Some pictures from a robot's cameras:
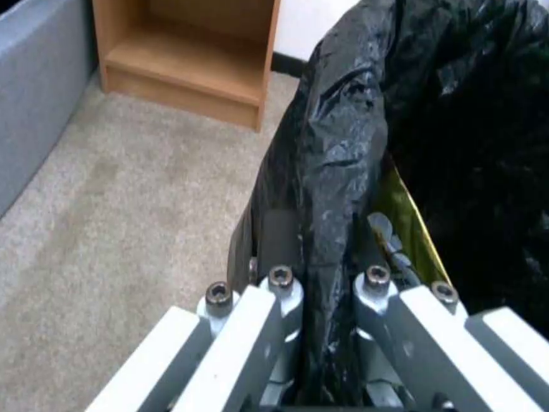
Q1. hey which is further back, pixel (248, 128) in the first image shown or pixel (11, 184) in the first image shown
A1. pixel (248, 128) in the first image shown

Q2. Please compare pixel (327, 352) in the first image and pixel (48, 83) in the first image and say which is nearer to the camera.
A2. pixel (327, 352) in the first image

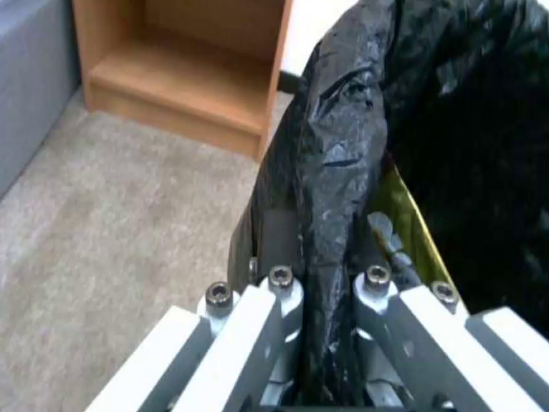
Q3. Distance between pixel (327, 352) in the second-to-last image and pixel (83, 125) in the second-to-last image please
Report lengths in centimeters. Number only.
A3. 74.9

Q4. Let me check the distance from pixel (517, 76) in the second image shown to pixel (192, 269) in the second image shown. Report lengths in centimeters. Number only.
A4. 44.7

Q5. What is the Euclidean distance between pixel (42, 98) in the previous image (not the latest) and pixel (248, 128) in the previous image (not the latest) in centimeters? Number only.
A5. 42.9

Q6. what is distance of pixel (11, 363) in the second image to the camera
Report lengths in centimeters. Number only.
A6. 36.7

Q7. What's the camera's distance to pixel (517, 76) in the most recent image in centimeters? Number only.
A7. 17.6

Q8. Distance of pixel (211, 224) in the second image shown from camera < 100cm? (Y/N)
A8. Y.

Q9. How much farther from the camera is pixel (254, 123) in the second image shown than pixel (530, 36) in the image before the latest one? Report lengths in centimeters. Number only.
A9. 51.5

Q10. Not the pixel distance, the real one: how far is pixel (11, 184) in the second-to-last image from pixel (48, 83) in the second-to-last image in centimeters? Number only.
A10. 15.7

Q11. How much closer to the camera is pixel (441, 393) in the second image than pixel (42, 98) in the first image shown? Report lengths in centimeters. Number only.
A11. 49.3

